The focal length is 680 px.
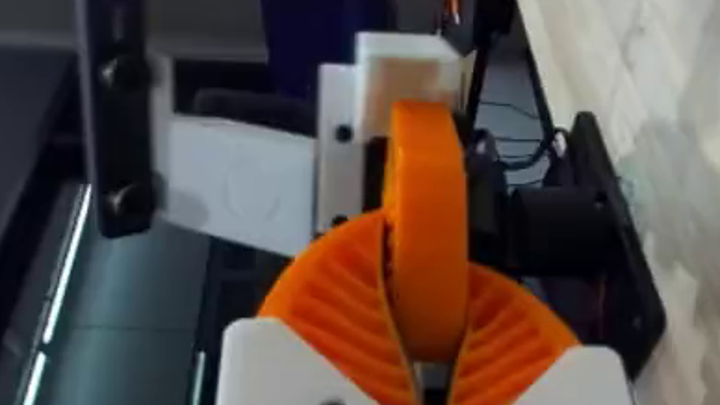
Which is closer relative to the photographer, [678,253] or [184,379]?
[678,253]

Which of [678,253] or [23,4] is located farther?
[23,4]

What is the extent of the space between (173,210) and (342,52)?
1.592 m

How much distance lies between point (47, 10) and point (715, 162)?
119.73 inches

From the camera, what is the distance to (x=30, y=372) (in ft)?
8.702

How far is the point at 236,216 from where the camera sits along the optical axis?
33.8 cm

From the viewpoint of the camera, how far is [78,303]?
2973mm

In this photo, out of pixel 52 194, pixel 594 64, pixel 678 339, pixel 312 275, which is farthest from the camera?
pixel 52 194

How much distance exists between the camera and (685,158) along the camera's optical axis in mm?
360

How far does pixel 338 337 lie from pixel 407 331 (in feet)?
0.058

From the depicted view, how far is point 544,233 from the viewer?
43.4 centimetres

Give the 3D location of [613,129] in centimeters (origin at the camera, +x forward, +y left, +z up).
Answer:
(46.5, -17.9, 5.2)

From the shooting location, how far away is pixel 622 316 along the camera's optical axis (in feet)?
1.325

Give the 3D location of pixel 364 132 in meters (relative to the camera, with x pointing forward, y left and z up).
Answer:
(0.278, -0.002, 0.028)

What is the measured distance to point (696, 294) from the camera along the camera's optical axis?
340 millimetres

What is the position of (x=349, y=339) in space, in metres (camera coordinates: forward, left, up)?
(0.160, 0.002, -0.032)

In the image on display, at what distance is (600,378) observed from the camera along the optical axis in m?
0.145

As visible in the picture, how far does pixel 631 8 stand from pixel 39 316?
276.1 centimetres

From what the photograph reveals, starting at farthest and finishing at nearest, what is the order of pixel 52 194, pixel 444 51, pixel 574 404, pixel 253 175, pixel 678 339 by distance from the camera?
pixel 52 194 > pixel 678 339 > pixel 253 175 > pixel 444 51 > pixel 574 404

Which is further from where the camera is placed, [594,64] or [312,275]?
[594,64]

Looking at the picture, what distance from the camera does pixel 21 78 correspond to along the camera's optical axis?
293.8cm

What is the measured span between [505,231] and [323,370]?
314 mm

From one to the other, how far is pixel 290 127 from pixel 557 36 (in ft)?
1.115
